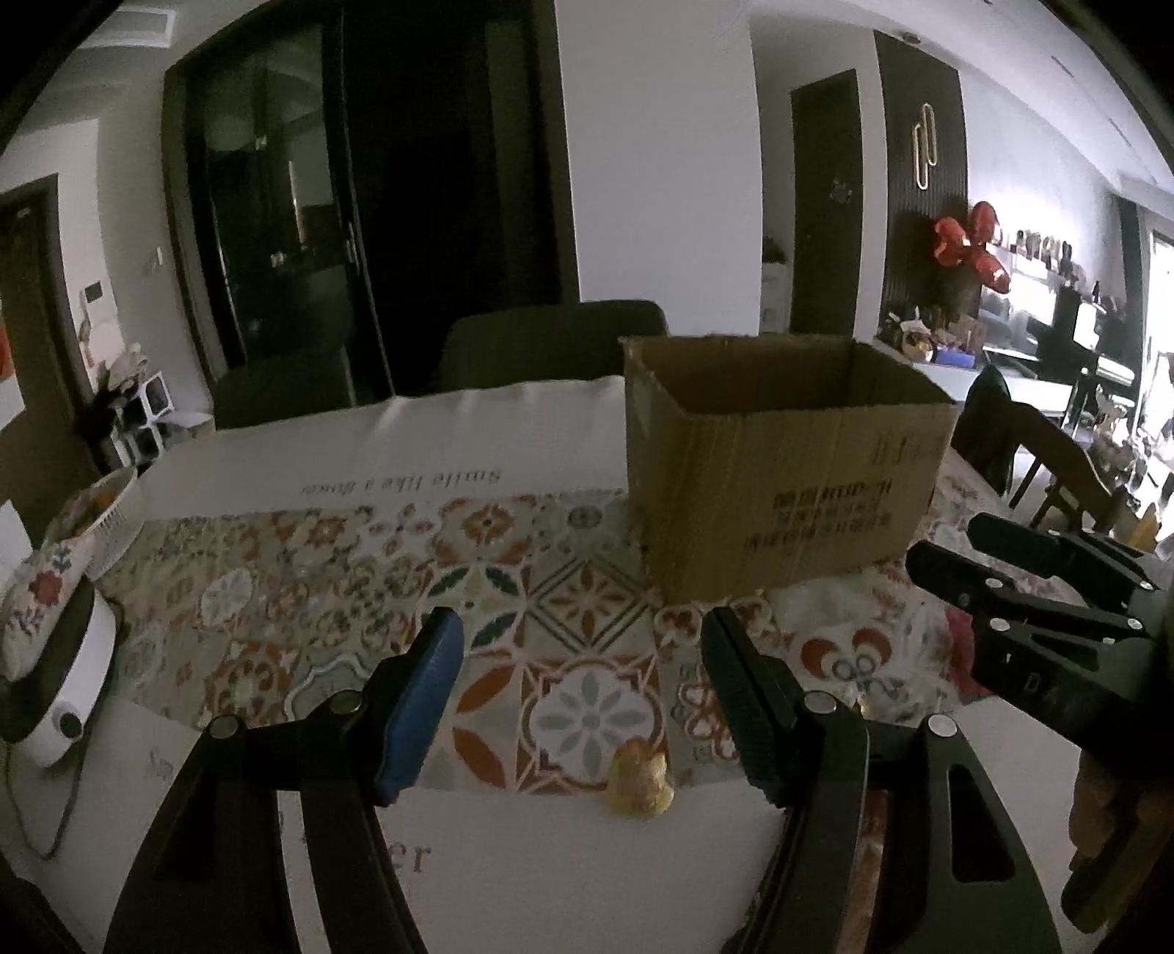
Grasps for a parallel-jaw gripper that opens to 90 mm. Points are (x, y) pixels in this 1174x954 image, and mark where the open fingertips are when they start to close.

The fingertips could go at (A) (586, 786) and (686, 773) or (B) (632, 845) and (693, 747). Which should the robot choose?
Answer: A

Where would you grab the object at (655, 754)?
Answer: [[584, 793], [684, 771]]

